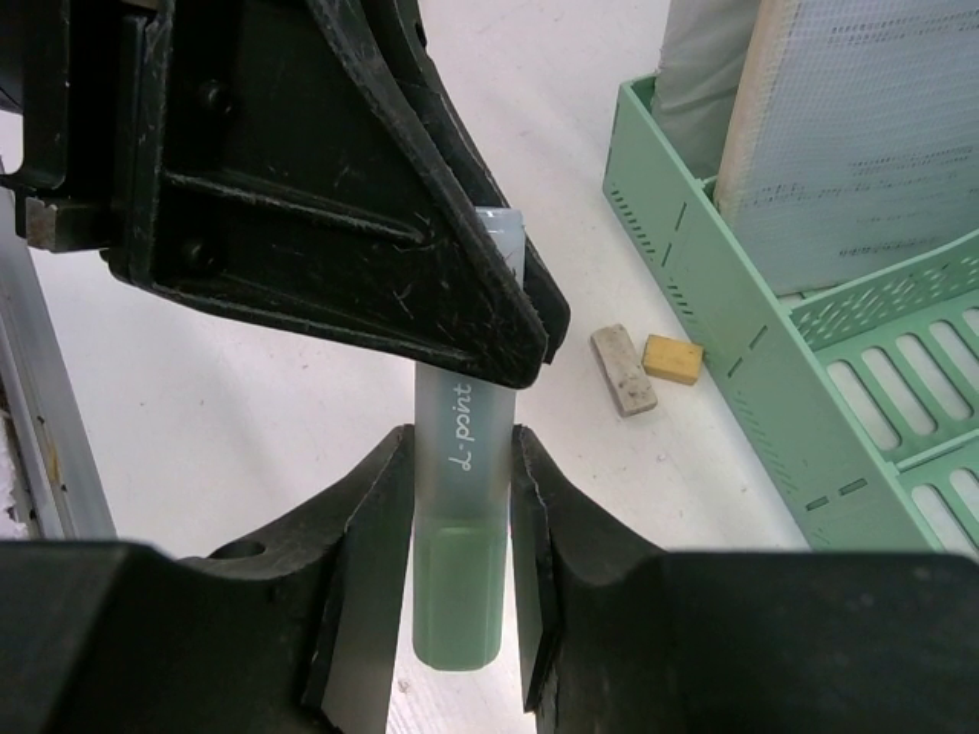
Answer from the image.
For grasp planning: is the width of the yellow block near (675, 360) more than 0.4 in? Format: JSON
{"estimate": true}
In the photo, is the yellow block near (675, 360) right or left of the green plastic file rack near (845, 488)? Format: JSON
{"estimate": "left"}
Which is it in the photo: is the green plastic file rack near (845, 488) to the left or to the right of the small grey rectangular eraser? Format: JSON
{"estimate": "right"}
Is a finger opening of 2 in too small for the small grey rectangular eraser? Format: JSON
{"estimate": false}
Answer up or down. In the frame, which way is the green plastic file rack near (845, 488) from the yellow block near (675, 360)? Format: JSON
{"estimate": "down"}
